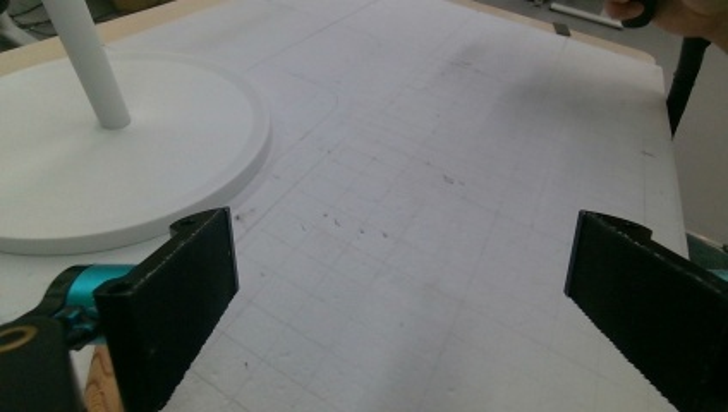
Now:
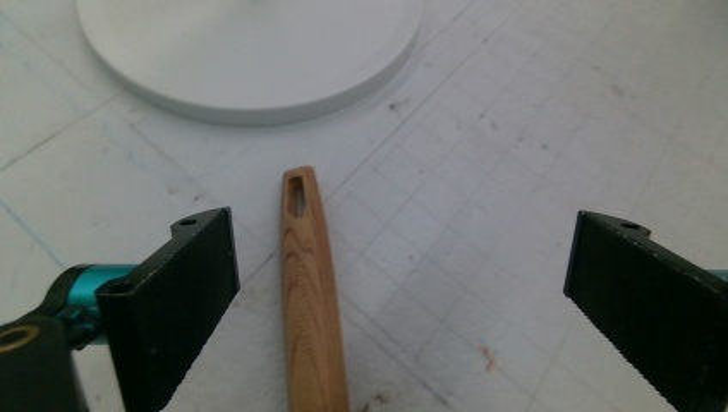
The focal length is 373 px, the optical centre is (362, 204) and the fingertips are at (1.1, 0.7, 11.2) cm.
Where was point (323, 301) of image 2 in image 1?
out of view
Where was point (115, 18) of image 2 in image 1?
out of view
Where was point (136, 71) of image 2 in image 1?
out of view
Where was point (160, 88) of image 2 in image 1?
out of view
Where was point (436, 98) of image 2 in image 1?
[282, 205]
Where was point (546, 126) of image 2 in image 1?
[386, 217]
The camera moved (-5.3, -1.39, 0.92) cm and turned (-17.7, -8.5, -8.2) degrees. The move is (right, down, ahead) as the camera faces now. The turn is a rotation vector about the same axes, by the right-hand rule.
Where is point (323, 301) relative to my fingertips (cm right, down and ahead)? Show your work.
Match in image 1: out of view, so can't triangulate
Depth ~ 14.0 cm
Right of the camera = (x - centre x) * depth / focal length = (323 - 362) * 14.0 / 373 = -1.5 cm
Down from the camera = (y - centre y) * depth / focal length = (301 - 204) * 14.0 / 373 = 3.6 cm
From the fingertips = (right, down, depth) - fingertips = (-1.5, 3.6, 14.0) - (1.1, 0.7, 11.2) = (-2.6, 2.9, 2.8) cm
Between the fingers? no
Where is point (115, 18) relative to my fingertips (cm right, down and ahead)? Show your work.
Match in image 1: out of view, so can't triangulate
Depth ~ 20.3 cm
Right of the camera ~ -13.6 cm
Down from the camera ~ -10.3 cm
From the fingertips = (right, down, depth) - fingertips = (-13.6, -10.3, 20.3) - (1.1, 0.7, 11.2) = (-14.7, -11.0, 9.1) cm
Between the fingers? no
